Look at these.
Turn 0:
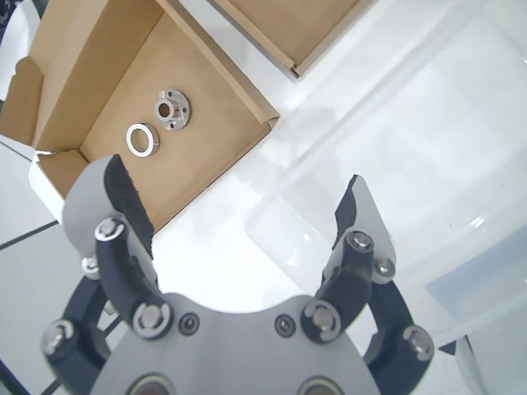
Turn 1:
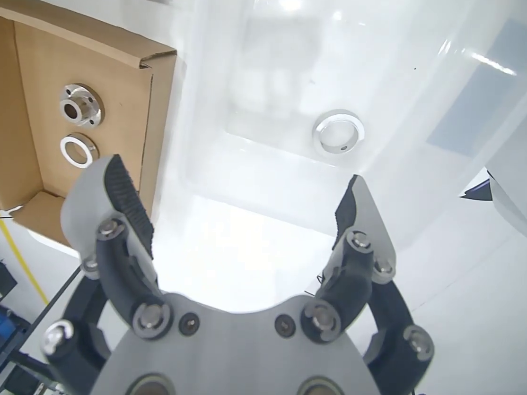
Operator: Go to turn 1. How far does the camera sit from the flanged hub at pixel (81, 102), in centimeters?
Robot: 25.9 cm
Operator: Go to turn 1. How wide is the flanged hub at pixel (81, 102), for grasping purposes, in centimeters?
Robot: 4.8 cm
